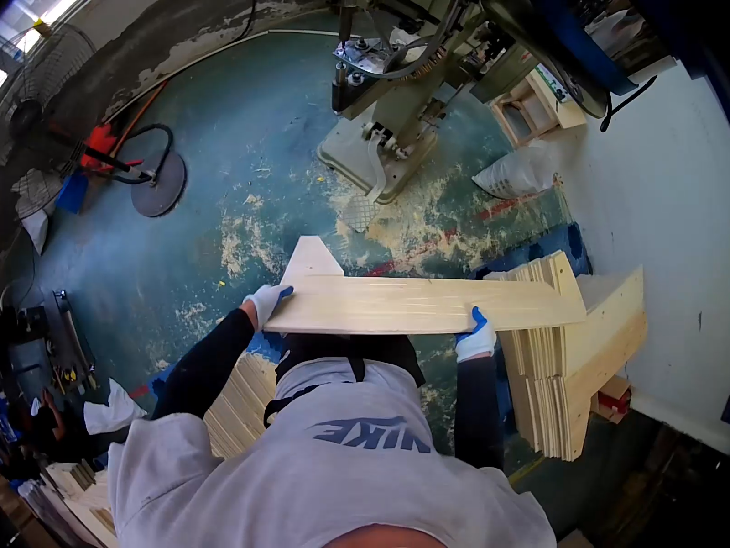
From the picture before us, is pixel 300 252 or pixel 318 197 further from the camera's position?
pixel 318 197

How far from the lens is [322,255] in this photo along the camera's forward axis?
824 millimetres

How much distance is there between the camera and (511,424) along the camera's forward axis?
4.845ft

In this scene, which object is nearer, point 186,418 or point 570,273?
point 186,418

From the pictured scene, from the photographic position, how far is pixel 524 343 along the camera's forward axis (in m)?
1.143

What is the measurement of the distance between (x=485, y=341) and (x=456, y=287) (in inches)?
8.60

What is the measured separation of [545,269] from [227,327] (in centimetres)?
105.8

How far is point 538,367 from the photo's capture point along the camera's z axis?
3.490ft

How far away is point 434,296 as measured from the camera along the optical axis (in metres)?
0.642

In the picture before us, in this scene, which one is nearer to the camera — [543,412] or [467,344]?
[467,344]

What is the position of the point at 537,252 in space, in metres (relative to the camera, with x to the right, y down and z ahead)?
(1.043, -0.131, 1.454)

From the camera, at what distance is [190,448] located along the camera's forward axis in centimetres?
20.3

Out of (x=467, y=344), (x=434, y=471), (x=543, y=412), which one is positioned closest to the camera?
(x=434, y=471)

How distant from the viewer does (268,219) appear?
52.75 inches

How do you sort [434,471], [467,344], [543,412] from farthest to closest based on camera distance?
[543,412]
[467,344]
[434,471]

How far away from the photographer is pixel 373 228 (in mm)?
1411

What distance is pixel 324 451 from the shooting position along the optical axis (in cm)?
24.3

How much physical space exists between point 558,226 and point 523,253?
0.456 meters

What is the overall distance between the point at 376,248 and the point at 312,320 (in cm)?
93.6

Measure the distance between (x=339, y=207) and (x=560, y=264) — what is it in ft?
3.433

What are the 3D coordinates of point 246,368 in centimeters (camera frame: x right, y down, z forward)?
(-51.7, 41.6, 110.4)

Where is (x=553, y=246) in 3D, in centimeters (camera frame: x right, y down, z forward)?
(119.0, -17.4, 146.1)

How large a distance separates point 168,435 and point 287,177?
4.417 feet
